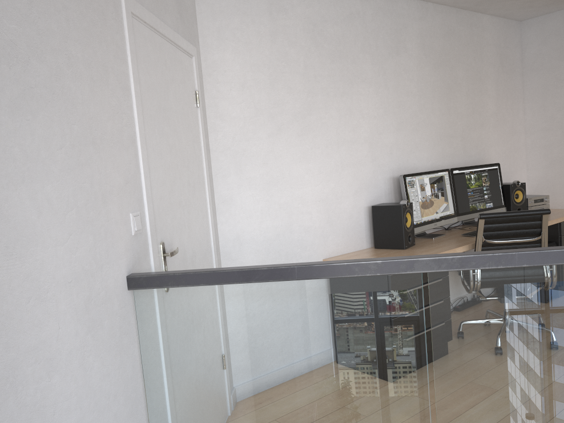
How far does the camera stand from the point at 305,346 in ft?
5.65

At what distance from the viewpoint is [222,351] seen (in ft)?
5.77

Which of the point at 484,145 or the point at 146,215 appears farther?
the point at 484,145

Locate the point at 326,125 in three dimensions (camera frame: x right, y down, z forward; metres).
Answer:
(0.31, -0.61, 3.59)

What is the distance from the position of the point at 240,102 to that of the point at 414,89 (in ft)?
5.77

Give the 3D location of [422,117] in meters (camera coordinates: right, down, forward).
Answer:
(1.18, -0.79, 4.27)

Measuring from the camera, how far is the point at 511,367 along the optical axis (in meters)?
1.65

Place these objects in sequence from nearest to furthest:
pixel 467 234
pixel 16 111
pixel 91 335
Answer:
pixel 16 111 → pixel 91 335 → pixel 467 234

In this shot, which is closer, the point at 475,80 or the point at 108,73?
the point at 108,73

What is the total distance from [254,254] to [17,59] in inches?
84.3

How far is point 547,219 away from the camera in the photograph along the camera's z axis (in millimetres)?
3431

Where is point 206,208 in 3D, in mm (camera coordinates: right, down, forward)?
(-422, -19, 2842)

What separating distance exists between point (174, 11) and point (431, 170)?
2664 millimetres

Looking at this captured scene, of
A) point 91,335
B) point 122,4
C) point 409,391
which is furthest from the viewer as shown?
point 122,4

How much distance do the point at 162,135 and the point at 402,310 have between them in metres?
1.25

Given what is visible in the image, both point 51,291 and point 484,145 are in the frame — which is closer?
point 51,291

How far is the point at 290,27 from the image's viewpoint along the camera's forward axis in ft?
11.1

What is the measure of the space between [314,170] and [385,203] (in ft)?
2.36

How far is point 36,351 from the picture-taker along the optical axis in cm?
122

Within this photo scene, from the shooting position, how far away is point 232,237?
312 centimetres

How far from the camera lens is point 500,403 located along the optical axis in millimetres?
1666

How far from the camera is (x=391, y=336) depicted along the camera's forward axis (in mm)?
1685

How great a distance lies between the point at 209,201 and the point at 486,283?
167 cm
